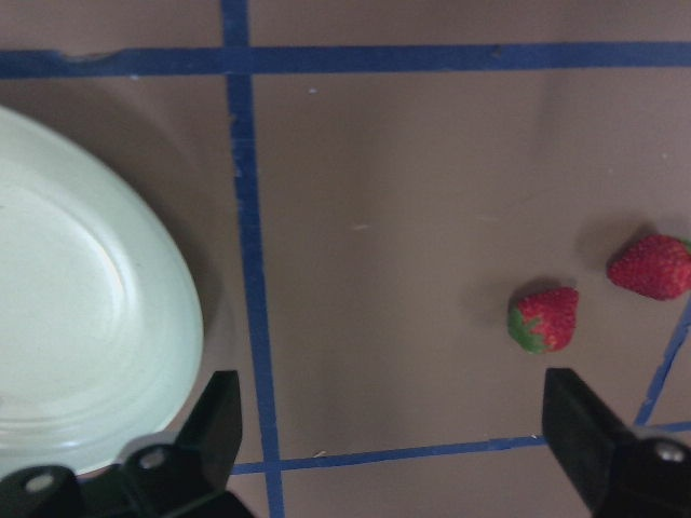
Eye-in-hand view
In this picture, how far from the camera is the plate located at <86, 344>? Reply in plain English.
The camera sees the plate located at <86, 344> at a depth of 24.0 cm.
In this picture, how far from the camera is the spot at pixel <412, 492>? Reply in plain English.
The camera sees the spot at pixel <412, 492> at a depth of 33.9 cm.
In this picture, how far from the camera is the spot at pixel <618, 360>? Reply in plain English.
The camera sees the spot at pixel <618, 360> at a depth of 29.8 cm.
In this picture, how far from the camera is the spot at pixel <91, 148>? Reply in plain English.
The camera sees the spot at pixel <91, 148> at a depth of 20.0 cm.
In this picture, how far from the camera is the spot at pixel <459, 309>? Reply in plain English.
The camera sees the spot at pixel <459, 309> at a depth of 26.4 cm.
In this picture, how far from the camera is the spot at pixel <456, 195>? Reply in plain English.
The camera sees the spot at pixel <456, 195> at a depth of 23.0 cm.
